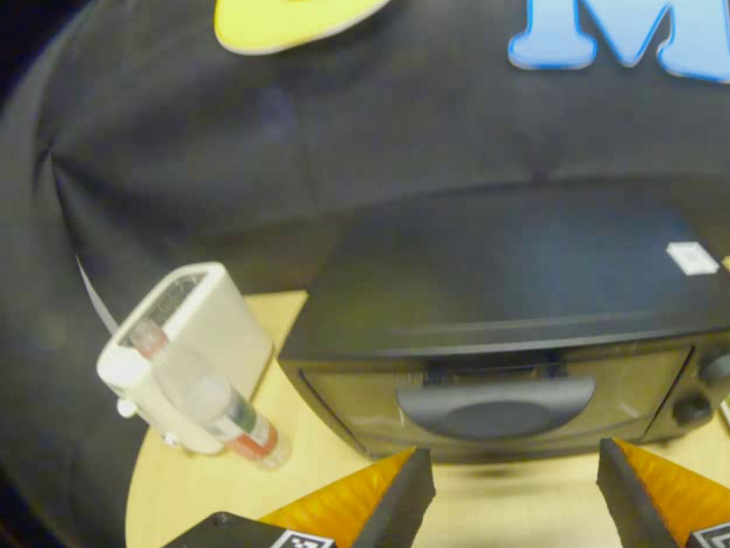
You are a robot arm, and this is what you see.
What depth does the camera see the bottle at (207, 401) at?
Answer: Approximately 304 mm.
What depth does the camera see the white appliance at (198, 340) at?
Answer: Approximately 407 mm.
How far is it from the oven at (515, 329) over to the white appliance at (198, 340)?
Answer: Approximately 365 mm.
How much distance separates the camera from the oven at (515, 329)?
Answer: Approximately 185 mm.
Depth difference? pixel (705, 89) vs. pixel (686, 518).
Answer: Approximately 263 mm.
Depth reading at pixel (422, 441)?
Answer: Approximately 265 mm.
Please estimate how far pixel (365, 185) lies from the bottle at (207, 401).
Answer: Approximately 411 mm.
